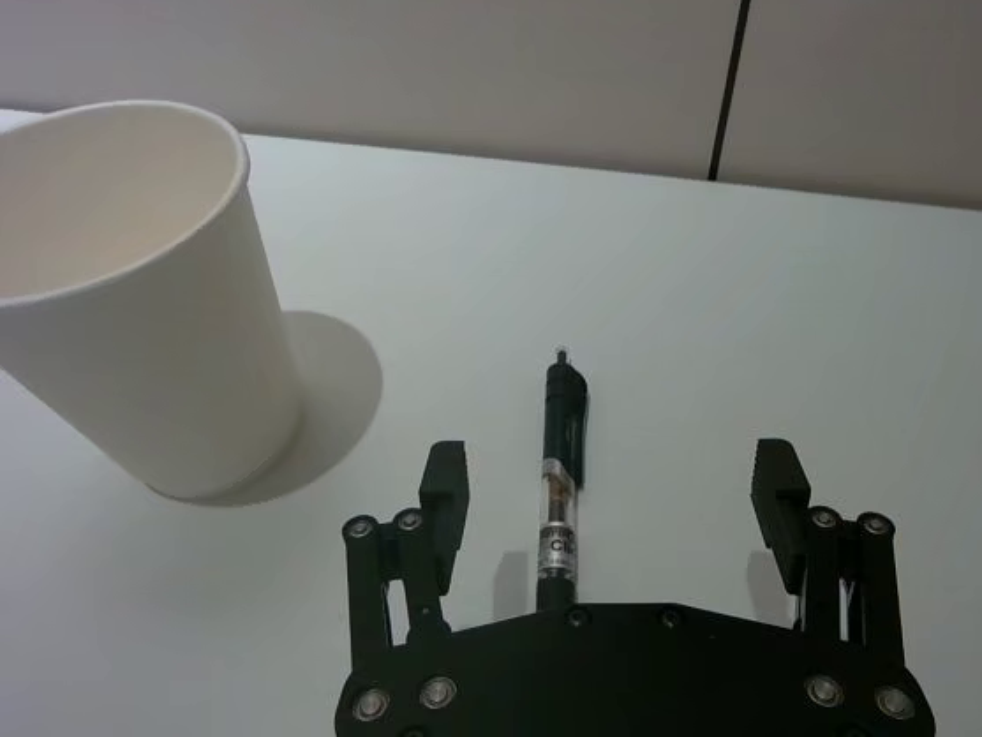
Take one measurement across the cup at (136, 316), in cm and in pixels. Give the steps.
Actual size ≈ 13.0 cm
Endpoints: (88, 107), (177, 495)
Size in the image = √((177 - 88)² + (495 - 107)²) = 398 px
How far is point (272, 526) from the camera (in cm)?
23.9
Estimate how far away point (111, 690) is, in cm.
20.2
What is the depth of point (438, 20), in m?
0.341
